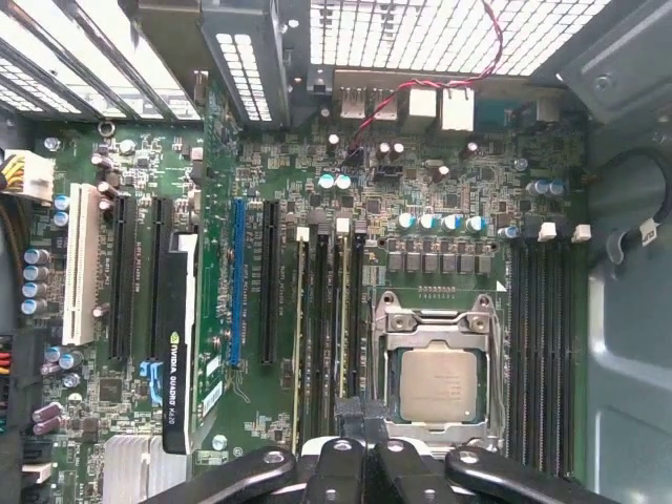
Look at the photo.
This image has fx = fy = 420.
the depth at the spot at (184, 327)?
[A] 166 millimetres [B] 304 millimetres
A
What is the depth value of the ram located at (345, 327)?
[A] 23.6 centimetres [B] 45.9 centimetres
A
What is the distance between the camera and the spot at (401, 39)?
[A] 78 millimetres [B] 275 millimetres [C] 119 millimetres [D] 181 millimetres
D
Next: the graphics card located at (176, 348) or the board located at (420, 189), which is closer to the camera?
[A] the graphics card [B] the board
A
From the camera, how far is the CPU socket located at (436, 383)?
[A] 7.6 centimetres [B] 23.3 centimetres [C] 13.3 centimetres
B
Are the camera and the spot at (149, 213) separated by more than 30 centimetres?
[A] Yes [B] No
B
